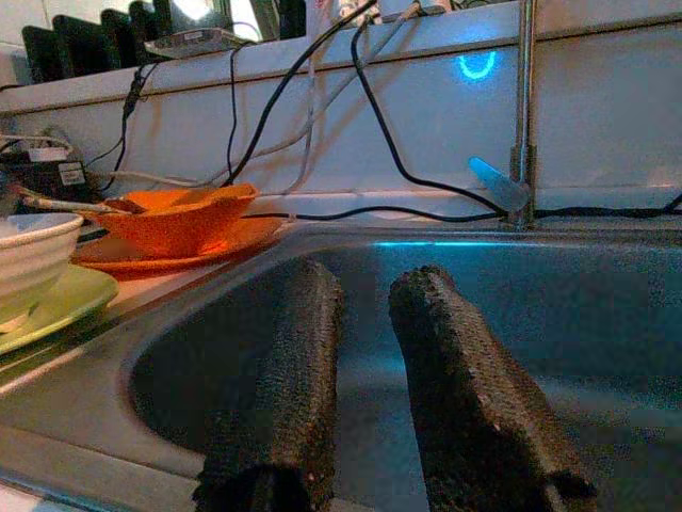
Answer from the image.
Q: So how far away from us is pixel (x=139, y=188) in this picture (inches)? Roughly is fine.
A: Roughly 27 inches
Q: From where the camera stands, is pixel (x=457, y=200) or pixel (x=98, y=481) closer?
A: Pixel (x=98, y=481)
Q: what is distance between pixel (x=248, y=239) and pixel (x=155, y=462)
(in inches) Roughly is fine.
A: Roughly 12 inches
